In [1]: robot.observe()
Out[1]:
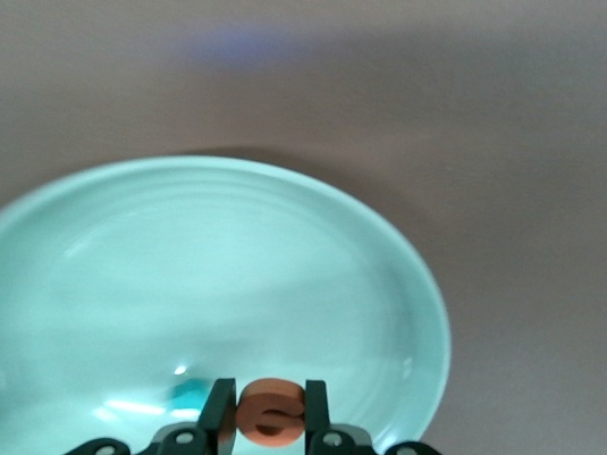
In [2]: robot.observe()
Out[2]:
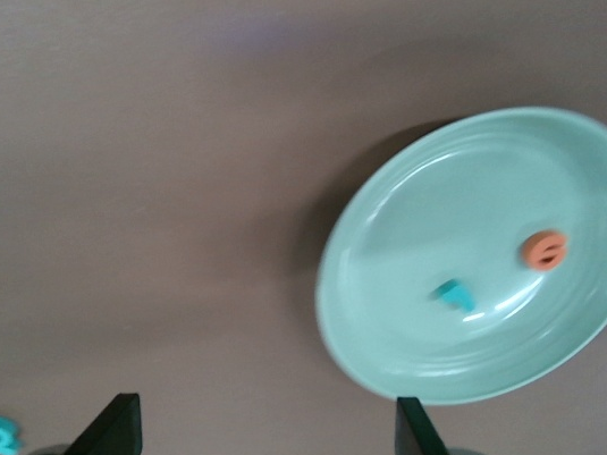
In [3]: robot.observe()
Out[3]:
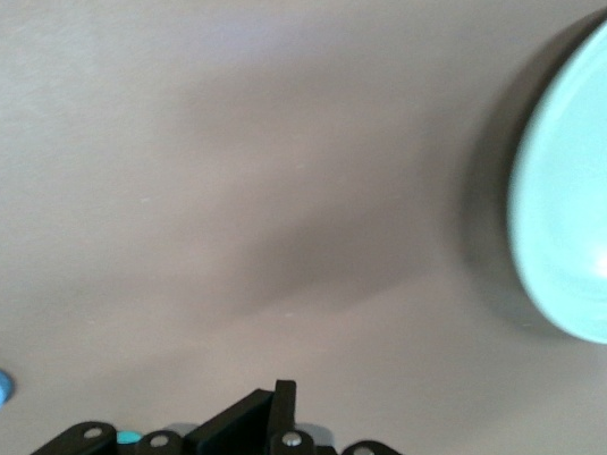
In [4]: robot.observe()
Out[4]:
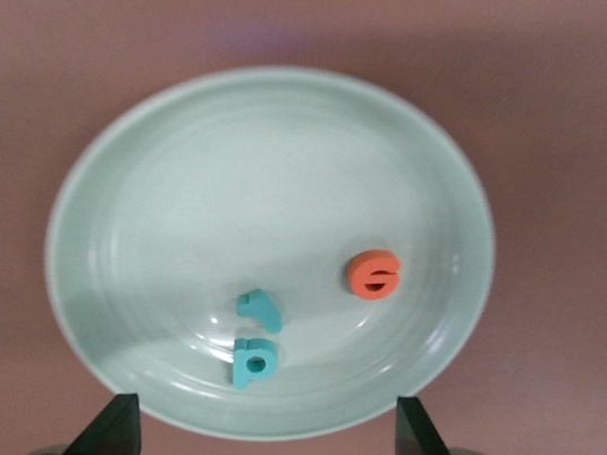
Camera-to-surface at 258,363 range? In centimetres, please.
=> 24.3 centimeters.
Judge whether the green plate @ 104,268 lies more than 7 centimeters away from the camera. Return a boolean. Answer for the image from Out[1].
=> True
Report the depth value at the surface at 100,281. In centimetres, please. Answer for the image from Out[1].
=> 17.0 centimeters.
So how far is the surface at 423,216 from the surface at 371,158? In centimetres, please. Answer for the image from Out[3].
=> 4.4 centimeters.
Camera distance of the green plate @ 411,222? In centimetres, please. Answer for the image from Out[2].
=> 25.8 centimeters.
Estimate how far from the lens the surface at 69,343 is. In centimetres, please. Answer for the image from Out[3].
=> 23.0 centimeters.
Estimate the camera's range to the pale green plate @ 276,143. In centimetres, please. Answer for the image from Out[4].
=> 18.9 centimeters.
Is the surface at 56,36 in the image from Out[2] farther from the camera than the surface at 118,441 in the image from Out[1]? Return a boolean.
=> True
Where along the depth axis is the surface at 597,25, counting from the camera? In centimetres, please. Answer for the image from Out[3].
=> 21.8 centimeters.
